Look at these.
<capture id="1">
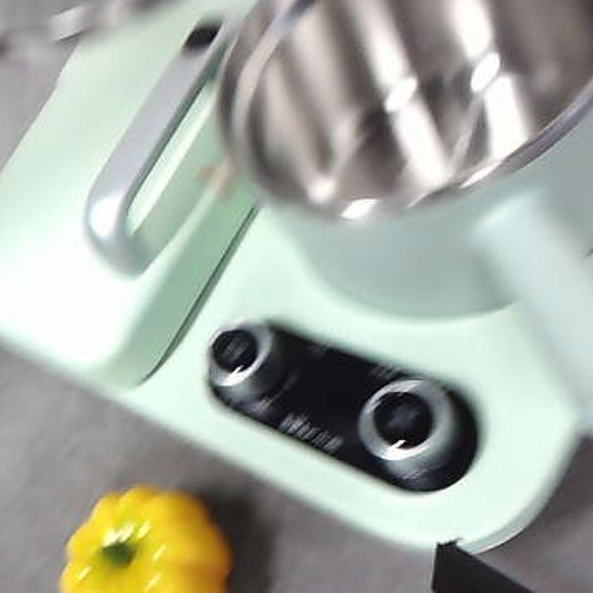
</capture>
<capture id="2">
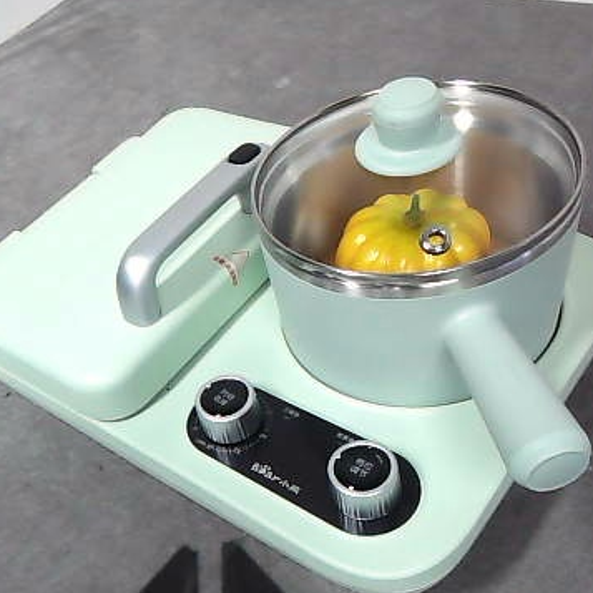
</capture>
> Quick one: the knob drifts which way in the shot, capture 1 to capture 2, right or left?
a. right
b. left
b. left
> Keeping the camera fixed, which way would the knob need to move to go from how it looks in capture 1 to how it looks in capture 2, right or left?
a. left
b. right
a. left
